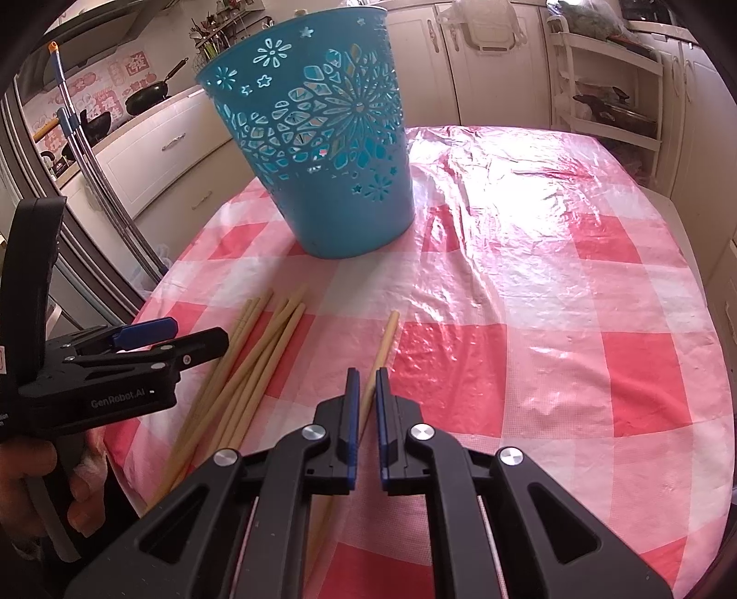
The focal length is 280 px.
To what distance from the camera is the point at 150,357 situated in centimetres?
10.2

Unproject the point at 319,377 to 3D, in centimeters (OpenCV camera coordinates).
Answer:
(-2.5, 3.6, 14.2)

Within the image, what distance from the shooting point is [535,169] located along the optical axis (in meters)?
0.218

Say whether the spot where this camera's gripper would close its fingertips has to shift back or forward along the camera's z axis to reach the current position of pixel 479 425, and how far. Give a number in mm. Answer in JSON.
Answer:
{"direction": "back", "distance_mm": 25}

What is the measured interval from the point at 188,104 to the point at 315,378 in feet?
4.700

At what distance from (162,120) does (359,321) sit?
1.321 m

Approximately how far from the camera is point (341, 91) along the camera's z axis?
110mm

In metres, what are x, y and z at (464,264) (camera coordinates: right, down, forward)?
(0.058, -0.026, 0.165)

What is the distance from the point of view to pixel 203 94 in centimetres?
89.0

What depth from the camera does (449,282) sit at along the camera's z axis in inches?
6.31

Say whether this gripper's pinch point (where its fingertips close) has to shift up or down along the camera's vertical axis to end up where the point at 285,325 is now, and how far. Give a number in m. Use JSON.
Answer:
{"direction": "up", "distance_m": 0.026}

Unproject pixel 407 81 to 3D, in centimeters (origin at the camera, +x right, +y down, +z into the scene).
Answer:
(14.9, -86.3, 81.5)

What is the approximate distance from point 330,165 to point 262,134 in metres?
0.043

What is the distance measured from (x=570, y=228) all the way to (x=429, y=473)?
0.190 m

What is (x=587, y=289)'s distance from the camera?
127 millimetres

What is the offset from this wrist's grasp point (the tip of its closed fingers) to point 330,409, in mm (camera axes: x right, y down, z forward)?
(-14, -1, -35)

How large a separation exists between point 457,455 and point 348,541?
6.5 centimetres

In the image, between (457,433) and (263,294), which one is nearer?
(457,433)

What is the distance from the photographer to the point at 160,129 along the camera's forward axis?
0.762m

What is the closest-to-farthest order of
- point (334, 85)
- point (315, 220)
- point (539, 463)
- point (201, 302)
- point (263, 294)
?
1. point (539, 463)
2. point (334, 85)
3. point (315, 220)
4. point (263, 294)
5. point (201, 302)

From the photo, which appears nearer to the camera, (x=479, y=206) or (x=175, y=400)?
(x=175, y=400)

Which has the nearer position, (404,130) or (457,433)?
(457,433)

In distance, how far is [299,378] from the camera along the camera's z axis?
144 millimetres

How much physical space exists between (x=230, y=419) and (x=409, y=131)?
0.403 metres

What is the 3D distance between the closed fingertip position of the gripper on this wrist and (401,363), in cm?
1.9

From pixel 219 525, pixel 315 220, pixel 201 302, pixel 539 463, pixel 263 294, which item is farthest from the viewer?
pixel 201 302

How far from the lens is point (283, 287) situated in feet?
0.649
